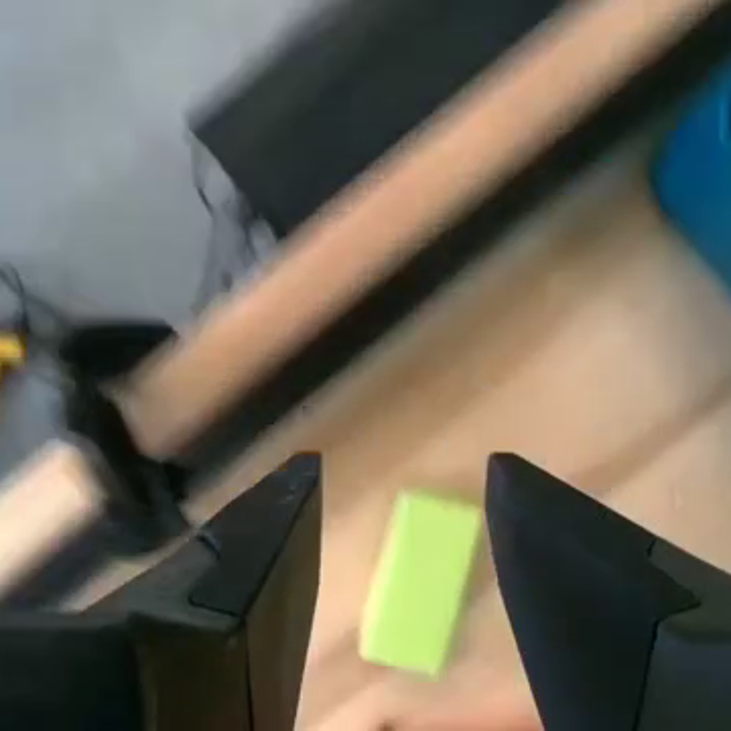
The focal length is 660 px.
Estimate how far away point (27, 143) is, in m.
0.630
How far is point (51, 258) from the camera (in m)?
0.635
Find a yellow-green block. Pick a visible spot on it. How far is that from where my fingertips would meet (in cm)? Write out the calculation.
Where the fingertips would meet: pixel (416, 486), depth ≈ 11.0 cm
Yellow-green block: pixel (421, 581), depth ≈ 22.4 cm
Ahead = object depth - fingertip depth = 22.4 - 11.0 = 11.4 cm
Right of the fingertips ≈ 1.2 cm
Down from the fingertips ≈ 5.2 cm
Straight-line distance = √(ahead² + right² + down²) = √(11.4² + 1.2² + 5.2²) = 12.6 cm
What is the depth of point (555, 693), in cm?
7.9
